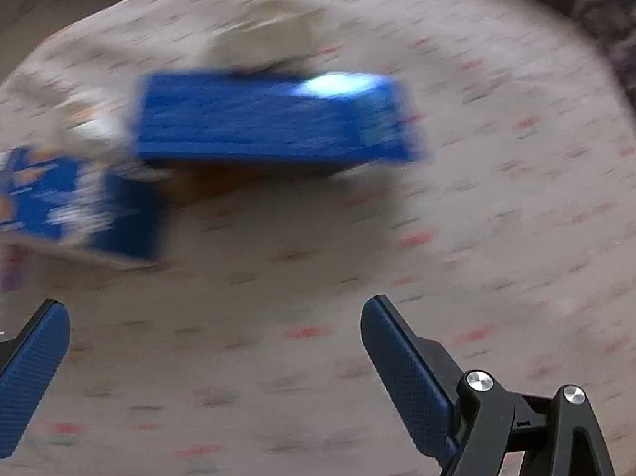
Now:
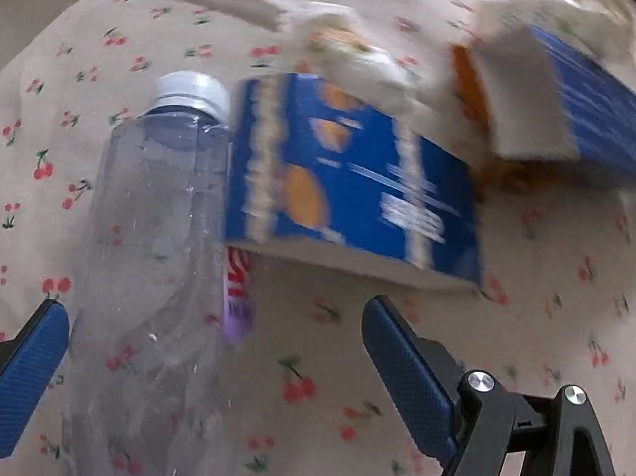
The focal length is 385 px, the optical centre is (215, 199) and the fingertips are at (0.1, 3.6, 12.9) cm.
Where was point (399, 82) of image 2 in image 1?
[105, 137]
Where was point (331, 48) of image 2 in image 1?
[65, 126]
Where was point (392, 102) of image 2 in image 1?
[101, 150]
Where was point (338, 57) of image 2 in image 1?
[63, 130]
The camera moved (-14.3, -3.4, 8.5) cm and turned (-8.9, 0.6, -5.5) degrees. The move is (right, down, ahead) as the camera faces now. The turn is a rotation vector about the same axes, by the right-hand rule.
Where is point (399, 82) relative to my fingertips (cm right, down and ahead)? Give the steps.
Match in image 1: (105, 137)
Lens distortion: too large to triangulate
Depth ≈ 13.9 cm
Right of the camera ≈ 7.5 cm
Down from the camera ≈ -4.8 cm
Offset = (right, down, depth) - fingertips = (7.5, -4.8, 13.9) - (0.1, 3.6, 12.9) = (7.4, -8.4, 1.0) cm
Between the fingers? no
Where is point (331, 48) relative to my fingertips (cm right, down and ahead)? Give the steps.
Match in image 1: (65, 126)
Lens distortion: too large to triangulate
Depth ≈ 14.5 cm
Right of the camera ≈ 4.8 cm
Down from the camera ≈ -6.2 cm
Offset = (right, down, depth) - fingertips = (4.8, -6.2, 14.5) - (0.1, 3.6, 12.9) = (4.7, -9.8, 1.6) cm
Between the fingers? no
